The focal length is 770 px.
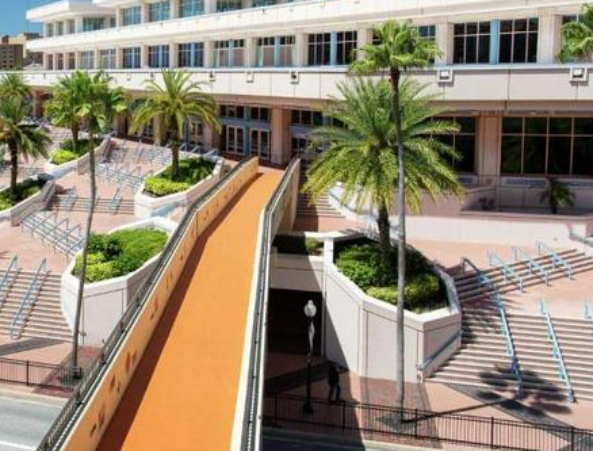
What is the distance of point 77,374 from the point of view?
2747 centimetres

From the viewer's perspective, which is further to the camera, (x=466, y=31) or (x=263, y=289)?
(x=466, y=31)

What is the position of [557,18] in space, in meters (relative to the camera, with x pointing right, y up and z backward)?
(12.72, 10.18, -38.80)

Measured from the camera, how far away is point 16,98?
48569mm

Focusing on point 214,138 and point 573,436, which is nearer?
point 573,436

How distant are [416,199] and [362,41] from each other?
19.6m

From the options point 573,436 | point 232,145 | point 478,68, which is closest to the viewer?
point 573,436

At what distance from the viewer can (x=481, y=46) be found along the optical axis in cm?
4142

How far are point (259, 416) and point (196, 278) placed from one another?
941 centimetres

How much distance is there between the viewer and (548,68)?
115 ft

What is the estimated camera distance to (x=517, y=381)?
92.8 feet

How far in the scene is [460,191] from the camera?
30.7 meters

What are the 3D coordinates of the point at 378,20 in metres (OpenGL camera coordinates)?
(4.67, 11.76, -44.51)

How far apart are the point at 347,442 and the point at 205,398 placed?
988 cm

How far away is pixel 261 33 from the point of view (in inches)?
2121

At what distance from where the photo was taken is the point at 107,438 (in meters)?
14.0

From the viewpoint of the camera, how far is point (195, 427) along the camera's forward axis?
14532 mm

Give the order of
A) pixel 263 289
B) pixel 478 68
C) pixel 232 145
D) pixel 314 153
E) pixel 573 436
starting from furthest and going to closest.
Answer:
1. pixel 232 145
2. pixel 314 153
3. pixel 478 68
4. pixel 573 436
5. pixel 263 289

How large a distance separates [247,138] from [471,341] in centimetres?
3196

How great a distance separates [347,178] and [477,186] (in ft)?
45.9

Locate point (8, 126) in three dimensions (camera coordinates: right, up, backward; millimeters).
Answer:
(-17992, 6193, -46549)

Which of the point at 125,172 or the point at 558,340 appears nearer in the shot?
the point at 558,340

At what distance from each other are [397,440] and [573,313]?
1121 cm
